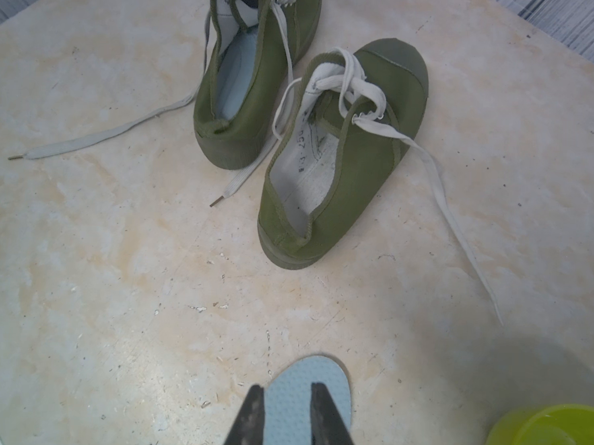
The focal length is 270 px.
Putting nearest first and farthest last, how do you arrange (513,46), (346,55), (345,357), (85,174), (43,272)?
(346,55), (345,357), (43,272), (85,174), (513,46)

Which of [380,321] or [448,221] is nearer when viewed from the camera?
[380,321]

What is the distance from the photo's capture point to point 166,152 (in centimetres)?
30.1

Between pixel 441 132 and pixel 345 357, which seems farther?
pixel 441 132

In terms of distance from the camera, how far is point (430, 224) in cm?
27.6

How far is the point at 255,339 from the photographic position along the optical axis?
24.3 cm

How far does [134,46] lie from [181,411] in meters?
0.396

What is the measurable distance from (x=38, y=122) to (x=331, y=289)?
1.246ft

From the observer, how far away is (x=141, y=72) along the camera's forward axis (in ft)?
1.097

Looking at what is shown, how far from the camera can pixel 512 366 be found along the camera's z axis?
237 mm

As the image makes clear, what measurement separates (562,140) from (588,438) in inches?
10.44

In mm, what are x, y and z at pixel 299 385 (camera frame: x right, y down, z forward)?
(2, 131, 228)

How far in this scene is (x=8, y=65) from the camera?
1.109ft

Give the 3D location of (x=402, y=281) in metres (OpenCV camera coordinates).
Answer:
(0.100, 0.054, 0.259)

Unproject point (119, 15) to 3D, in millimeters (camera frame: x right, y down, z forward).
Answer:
(-236, -256, 363)

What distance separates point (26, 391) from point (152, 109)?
288 mm

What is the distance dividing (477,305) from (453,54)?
277mm

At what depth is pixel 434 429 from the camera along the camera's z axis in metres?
0.222

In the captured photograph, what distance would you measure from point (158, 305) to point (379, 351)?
0.685 feet

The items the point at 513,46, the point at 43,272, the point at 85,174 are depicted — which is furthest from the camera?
the point at 513,46

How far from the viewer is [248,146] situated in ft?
0.908

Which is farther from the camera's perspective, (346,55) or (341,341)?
(341,341)

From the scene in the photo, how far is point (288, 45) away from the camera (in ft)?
0.932
